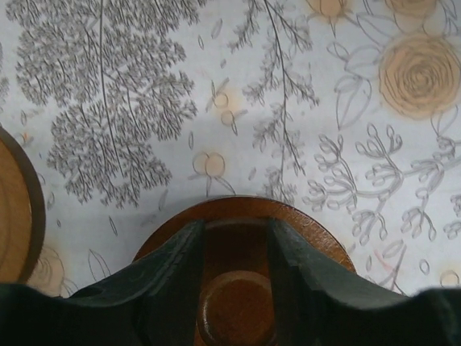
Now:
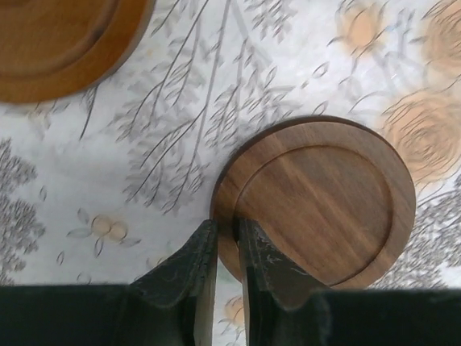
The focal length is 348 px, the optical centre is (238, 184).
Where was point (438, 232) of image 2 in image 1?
out of view
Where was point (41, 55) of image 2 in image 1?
out of view
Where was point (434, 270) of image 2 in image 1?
out of view
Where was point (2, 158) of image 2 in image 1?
out of view
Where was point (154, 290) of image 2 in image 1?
on the gripper
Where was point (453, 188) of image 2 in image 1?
out of view
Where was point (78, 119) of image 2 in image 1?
out of view
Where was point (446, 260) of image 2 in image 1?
out of view
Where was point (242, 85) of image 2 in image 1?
out of view
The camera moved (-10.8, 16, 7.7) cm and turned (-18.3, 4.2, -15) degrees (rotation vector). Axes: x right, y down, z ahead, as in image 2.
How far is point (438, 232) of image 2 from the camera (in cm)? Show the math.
Same point in image 1: out of view, so can't triangulate
Depth by eye ~ 16.2 cm
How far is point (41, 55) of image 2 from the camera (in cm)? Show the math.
Same point in image 1: out of view, so can't triangulate
Depth by eye ~ 12.4 cm
